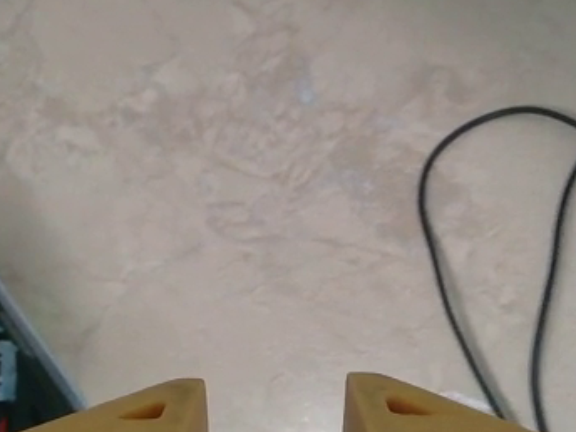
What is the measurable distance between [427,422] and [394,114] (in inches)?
10.07

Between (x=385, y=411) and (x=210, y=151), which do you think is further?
(x=210, y=151)

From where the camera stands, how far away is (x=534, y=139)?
11.17 inches

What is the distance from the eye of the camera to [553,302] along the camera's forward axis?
0.267 metres

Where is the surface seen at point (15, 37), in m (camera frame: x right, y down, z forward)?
(-0.214, -0.140, 0.503)

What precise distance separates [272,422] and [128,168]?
7.06 inches

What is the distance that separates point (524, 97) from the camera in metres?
0.290

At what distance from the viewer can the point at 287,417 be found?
1.034ft

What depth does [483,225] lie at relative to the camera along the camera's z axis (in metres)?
0.287

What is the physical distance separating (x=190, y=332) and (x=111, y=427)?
0.282 m

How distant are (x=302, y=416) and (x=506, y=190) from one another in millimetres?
138

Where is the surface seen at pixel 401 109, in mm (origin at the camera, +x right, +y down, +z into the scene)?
(55, -52, 319)

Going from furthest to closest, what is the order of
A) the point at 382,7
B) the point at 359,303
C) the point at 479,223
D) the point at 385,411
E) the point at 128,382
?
the point at 128,382
the point at 382,7
the point at 359,303
the point at 479,223
the point at 385,411

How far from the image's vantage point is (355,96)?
0.334 m

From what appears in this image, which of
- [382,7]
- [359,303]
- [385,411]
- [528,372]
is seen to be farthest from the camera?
[382,7]

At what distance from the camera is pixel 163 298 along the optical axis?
0.369 m

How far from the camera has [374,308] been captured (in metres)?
0.304

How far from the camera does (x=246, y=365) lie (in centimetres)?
33.2

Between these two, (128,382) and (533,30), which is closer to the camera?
(533,30)

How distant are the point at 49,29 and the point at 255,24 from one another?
19.3cm

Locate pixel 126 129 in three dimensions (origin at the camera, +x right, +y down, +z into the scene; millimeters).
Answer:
(-103, -55, 414)

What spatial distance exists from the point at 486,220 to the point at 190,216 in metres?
0.164

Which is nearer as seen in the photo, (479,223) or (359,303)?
(479,223)
